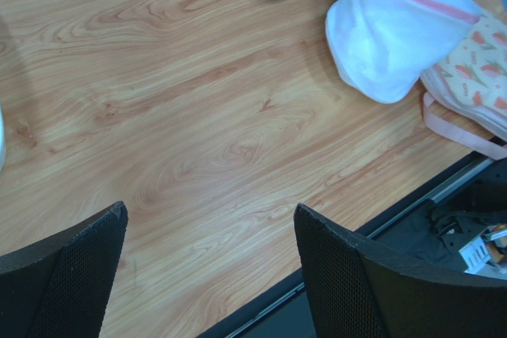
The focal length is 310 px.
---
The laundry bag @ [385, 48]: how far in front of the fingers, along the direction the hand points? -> 10.3 inches
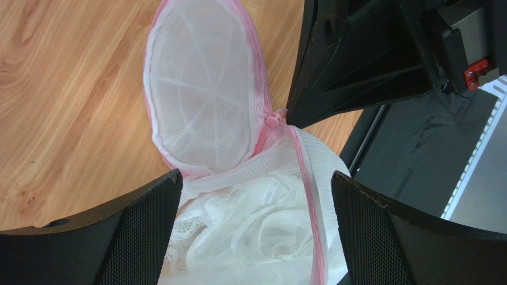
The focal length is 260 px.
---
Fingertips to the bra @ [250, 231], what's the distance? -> 4.3 inches
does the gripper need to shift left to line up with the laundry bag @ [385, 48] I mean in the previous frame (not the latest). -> No
